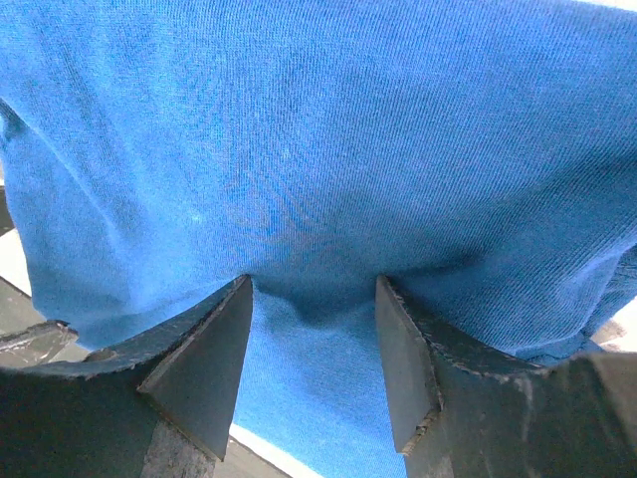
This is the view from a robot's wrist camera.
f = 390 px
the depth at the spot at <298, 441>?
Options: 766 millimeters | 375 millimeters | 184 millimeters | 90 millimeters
184 millimeters

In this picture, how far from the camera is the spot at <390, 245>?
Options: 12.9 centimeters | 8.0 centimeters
12.9 centimeters

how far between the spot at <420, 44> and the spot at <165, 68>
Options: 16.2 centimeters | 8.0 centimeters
8.0 centimeters

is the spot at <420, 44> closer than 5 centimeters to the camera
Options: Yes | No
No

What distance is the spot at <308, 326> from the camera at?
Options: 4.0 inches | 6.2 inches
6.2 inches

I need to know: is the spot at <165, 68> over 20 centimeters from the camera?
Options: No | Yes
No

